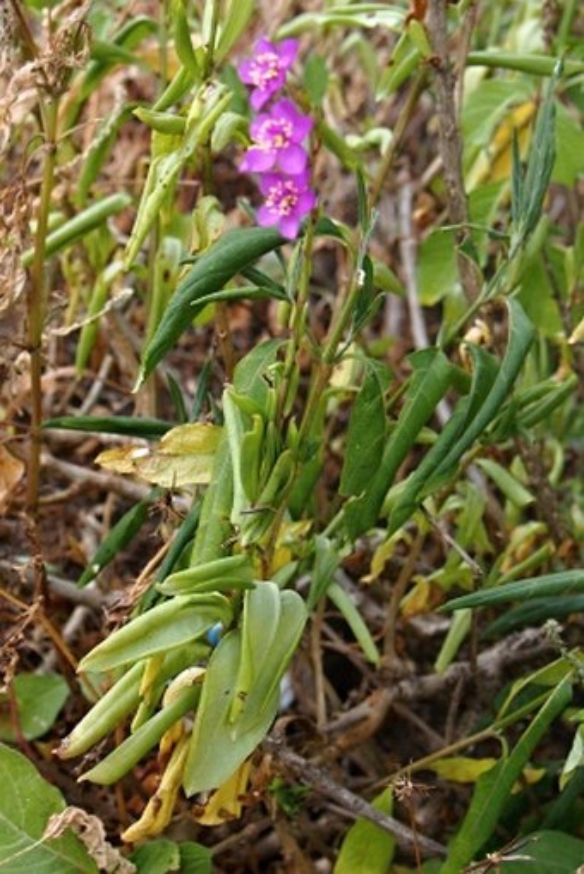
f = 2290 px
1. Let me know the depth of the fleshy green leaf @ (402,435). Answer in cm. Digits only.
68
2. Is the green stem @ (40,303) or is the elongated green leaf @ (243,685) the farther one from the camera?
green stem
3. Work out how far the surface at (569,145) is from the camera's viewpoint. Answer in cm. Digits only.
83
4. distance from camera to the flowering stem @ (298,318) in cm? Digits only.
65
